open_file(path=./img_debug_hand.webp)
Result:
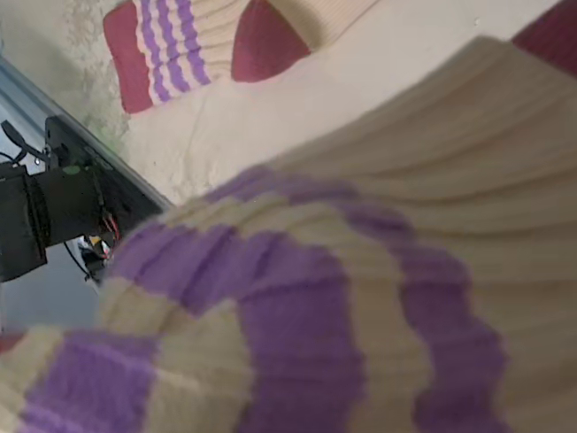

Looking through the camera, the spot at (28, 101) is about 60.8 centimetres away.
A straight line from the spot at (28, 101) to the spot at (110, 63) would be 19.8 centimetres long.
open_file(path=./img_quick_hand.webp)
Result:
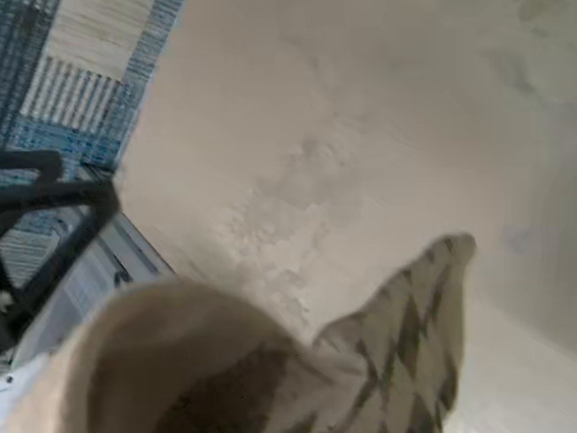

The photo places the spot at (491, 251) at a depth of 41.9 centimetres.
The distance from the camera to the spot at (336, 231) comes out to 48.3 centimetres.
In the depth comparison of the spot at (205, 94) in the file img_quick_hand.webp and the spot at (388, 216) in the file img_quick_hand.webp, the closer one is the spot at (388, 216) in the file img_quick_hand.webp.
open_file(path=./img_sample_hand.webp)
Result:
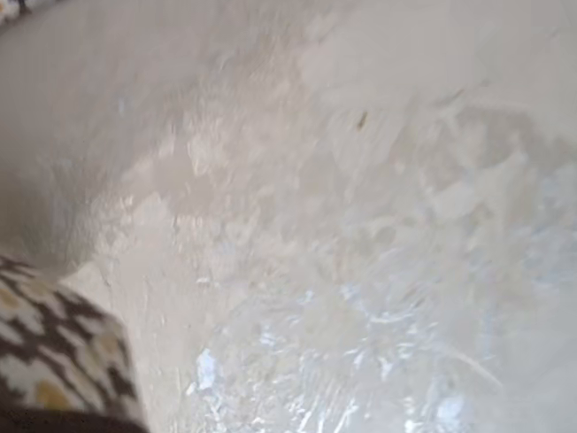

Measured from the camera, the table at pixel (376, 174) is 28.9 centimetres away.
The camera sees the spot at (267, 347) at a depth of 28.1 centimetres.
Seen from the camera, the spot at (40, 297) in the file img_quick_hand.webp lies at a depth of 24.0 centimetres.
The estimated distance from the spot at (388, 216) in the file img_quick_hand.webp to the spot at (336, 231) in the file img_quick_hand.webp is 4.0 centimetres.
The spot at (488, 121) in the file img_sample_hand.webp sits 29.7 centimetres from the camera.
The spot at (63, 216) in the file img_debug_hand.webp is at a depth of 48.8 centimetres.
